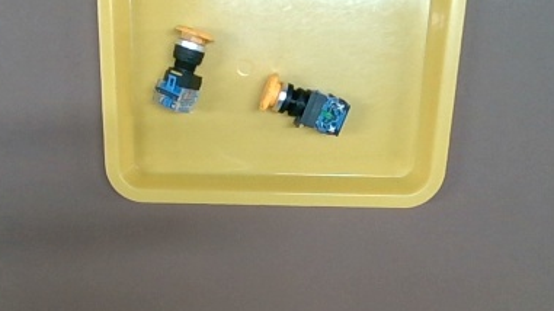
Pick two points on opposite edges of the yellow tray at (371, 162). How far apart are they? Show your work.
Actual size ≈ 32.8 cm
Edge pixels: (101, 61), (458, 61)
Size in pixels = 458 − 101 = 357 px
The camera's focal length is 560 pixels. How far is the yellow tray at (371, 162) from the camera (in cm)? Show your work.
Distance from the camera = focal length × actual size / size in pixels = 560 × 32.8 / 357 = 51.5 cm
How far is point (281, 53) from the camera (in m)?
0.543
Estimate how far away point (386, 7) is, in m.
0.524
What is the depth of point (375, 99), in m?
0.549
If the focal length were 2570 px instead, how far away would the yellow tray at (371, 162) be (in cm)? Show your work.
Distance from the camera = focal length × actual size / size in pixels = 2570 × 32.8 / 357 = 236.1 cm
